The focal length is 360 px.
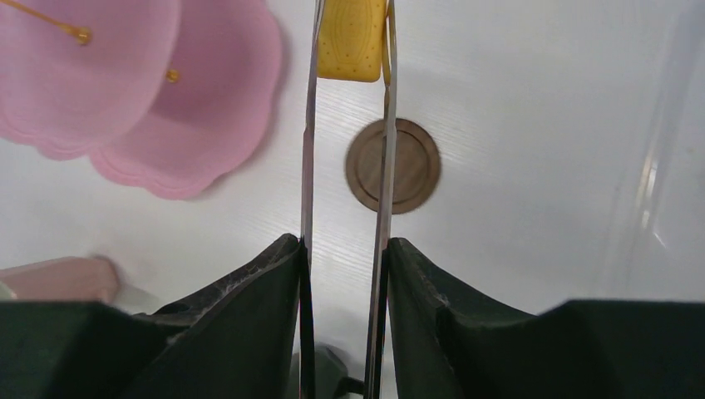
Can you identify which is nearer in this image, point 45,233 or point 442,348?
point 442,348

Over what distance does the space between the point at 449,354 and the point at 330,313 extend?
1.061 ft

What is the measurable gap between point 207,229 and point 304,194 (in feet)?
0.400

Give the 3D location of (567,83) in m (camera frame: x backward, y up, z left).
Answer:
(-0.302, 0.097, -0.185)

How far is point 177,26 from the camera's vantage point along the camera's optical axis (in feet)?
0.806

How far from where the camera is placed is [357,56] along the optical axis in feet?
0.551

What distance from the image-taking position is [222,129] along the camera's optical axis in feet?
1.212

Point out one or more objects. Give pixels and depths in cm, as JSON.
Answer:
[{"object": "yellow pastry", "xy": [352, 40], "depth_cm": 16.6}]

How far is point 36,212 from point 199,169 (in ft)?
0.818

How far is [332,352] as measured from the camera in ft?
1.215

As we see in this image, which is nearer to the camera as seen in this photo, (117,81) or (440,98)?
(117,81)

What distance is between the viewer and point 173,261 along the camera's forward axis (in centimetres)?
40.5

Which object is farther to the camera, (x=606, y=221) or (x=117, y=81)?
(x=606, y=221)

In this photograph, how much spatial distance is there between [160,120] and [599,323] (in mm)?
431

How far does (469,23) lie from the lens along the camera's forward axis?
31.5 cm

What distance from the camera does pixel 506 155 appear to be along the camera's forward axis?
12.49 inches

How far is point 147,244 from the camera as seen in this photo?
410mm

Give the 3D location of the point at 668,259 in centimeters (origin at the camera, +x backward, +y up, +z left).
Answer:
(-29.5, -5.2, -26.6)
